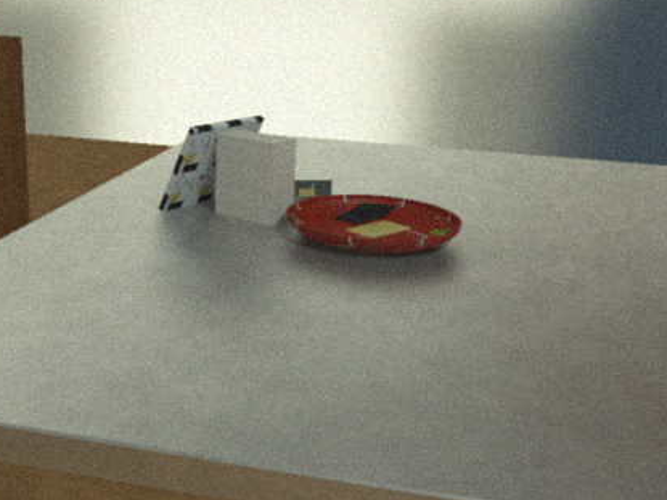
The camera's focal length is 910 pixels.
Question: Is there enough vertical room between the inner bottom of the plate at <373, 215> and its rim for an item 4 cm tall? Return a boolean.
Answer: false

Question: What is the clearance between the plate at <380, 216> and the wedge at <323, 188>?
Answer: about 9 cm

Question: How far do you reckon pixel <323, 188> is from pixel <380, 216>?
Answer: about 13 cm

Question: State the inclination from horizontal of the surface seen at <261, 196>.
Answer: about 90 deg

